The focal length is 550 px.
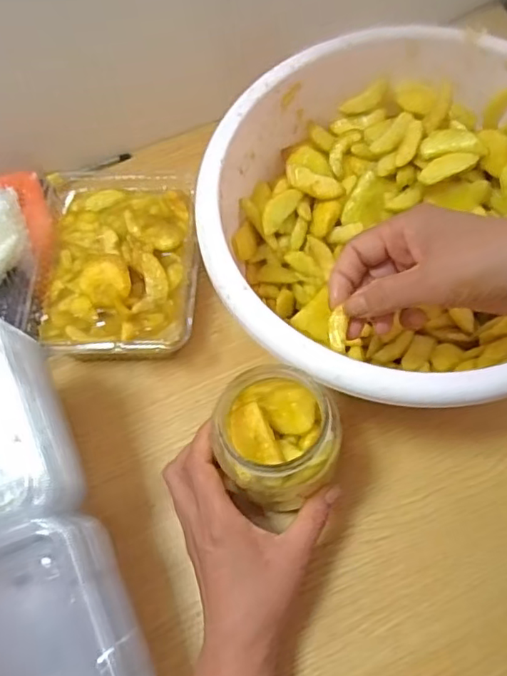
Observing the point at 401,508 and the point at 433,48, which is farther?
the point at 433,48

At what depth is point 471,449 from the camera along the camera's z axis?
1.326 ft

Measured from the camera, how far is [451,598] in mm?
369

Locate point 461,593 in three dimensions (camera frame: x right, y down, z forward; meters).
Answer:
(0.148, 0.183, 0.369)

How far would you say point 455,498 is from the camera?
0.395 meters

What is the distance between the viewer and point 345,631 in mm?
366

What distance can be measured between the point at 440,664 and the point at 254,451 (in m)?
0.199

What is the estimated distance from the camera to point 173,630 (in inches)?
15.22

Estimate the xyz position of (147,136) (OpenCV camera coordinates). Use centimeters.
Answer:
(-12.0, -23.0, 68.0)

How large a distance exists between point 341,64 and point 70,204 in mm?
255

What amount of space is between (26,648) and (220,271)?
255 millimetres

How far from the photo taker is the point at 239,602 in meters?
0.329

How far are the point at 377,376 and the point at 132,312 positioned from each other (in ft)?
0.709

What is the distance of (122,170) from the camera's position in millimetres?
561

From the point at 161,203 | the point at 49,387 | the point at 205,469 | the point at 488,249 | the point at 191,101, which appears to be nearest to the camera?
the point at 488,249

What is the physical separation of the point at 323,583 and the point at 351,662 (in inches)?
2.16

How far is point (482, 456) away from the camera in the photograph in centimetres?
40.2

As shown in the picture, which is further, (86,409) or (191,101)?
(191,101)

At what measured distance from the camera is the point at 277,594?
334mm

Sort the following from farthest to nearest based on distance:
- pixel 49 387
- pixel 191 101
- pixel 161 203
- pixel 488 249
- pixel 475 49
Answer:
1. pixel 191 101
2. pixel 161 203
3. pixel 475 49
4. pixel 49 387
5. pixel 488 249

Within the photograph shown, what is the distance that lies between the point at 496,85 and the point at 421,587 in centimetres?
39.2

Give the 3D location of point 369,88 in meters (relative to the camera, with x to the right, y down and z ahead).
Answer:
(0.096, -0.202, 0.468)

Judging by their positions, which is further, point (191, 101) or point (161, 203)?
point (191, 101)
